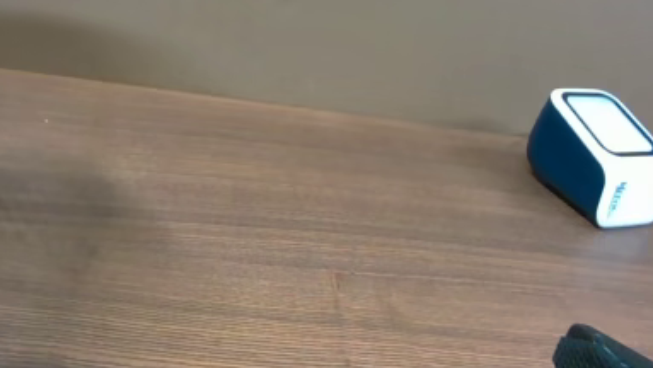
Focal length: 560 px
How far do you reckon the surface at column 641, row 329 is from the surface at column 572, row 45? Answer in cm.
It's about 33.5 centimeters.
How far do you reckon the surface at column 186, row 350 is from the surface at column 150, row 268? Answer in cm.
It's about 7.0 centimeters.
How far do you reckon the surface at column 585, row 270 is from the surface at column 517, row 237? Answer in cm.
It's about 5.4 centimeters.
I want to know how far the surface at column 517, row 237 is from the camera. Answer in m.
Looks like 0.471 meters.
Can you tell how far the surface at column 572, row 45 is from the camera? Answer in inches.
24.5 inches from the camera.
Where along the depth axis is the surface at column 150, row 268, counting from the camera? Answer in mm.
Its depth is about 349 millimeters.
